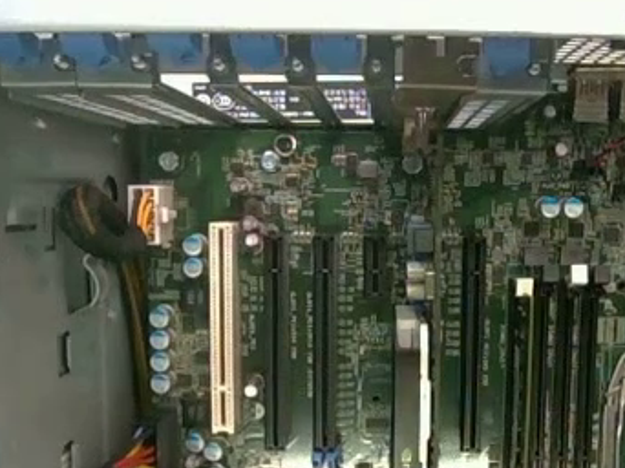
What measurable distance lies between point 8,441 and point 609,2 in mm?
198

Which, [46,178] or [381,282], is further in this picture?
[381,282]

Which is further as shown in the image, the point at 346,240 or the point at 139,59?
the point at 346,240

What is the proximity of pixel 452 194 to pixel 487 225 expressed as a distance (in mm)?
19

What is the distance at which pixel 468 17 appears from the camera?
14.4 cm

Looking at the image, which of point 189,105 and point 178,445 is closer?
point 189,105

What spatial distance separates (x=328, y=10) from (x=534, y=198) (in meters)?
0.171

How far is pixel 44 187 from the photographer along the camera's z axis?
0.788ft

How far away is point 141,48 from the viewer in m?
0.193

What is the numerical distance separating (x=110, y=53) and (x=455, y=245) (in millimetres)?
161

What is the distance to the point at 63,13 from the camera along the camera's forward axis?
154 millimetres

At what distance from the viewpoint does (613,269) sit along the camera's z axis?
0.941 feet

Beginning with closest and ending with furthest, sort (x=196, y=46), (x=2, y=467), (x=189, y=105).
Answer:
(x=196, y=46), (x=2, y=467), (x=189, y=105)

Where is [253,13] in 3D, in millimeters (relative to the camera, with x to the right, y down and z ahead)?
(-11, -44, 149)

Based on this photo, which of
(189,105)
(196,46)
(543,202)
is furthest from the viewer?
(543,202)

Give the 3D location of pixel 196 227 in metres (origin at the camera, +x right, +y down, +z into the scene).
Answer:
(-0.047, -0.002, 0.306)

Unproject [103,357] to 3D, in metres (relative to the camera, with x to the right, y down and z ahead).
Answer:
(-0.079, 0.047, 0.282)

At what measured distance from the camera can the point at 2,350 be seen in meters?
0.215

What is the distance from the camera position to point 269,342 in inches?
11.84

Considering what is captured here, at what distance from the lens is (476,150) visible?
292 millimetres

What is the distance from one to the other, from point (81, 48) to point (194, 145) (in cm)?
12.1

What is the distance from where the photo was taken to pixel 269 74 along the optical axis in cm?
19.1

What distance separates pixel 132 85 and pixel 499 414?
7.72 inches
